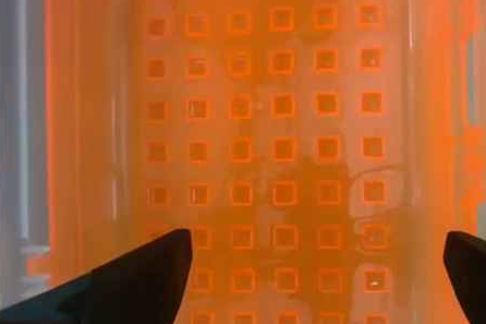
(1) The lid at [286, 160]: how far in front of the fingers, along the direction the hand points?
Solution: around 3.8 cm
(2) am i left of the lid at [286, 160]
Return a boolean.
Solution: false
